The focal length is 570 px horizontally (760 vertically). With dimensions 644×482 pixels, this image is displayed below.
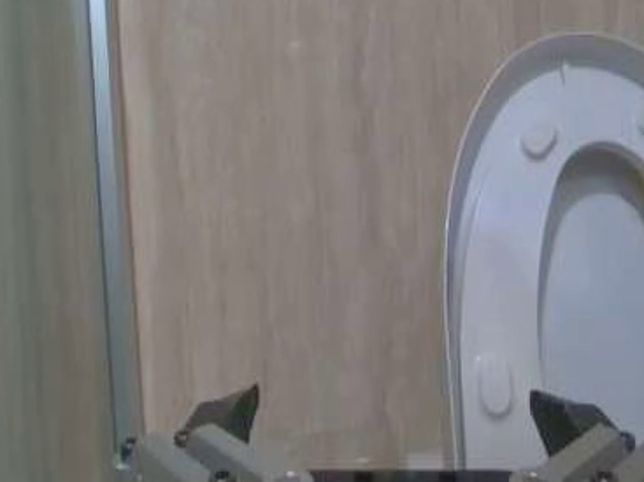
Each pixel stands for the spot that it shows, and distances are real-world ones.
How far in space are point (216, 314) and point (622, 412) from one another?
57.0 cm

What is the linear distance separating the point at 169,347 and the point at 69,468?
0.182 meters

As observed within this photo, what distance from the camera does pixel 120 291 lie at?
87.3 centimetres

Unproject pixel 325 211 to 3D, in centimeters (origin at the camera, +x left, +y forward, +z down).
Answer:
(-0.6, 88.1, -3.5)

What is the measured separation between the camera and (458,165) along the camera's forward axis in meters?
0.593

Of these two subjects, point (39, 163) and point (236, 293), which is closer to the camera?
point (39, 163)

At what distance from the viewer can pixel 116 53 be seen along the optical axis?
2.792ft

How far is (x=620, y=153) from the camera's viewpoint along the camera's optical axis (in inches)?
23.41

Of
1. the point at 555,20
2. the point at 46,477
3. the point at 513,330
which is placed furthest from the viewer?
the point at 555,20

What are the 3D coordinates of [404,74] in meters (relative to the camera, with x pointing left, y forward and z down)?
(-0.129, 0.876, -0.196)

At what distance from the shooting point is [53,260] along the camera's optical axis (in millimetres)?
752

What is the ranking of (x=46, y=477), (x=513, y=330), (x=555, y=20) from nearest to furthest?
(x=513, y=330)
(x=46, y=477)
(x=555, y=20)

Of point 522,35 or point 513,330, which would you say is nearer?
point 513,330

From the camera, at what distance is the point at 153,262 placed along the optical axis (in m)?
0.888

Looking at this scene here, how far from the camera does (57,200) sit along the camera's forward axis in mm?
765

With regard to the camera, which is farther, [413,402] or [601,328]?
[413,402]

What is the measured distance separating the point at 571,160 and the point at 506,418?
0.226 meters

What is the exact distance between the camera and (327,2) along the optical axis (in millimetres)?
867

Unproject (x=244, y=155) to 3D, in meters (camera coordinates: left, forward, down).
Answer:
(0.117, 0.882, -0.099)

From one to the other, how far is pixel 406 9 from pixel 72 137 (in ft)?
1.650

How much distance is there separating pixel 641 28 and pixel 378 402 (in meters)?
0.627

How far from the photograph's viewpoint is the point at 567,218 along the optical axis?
24.32 inches

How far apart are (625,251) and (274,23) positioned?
0.553m
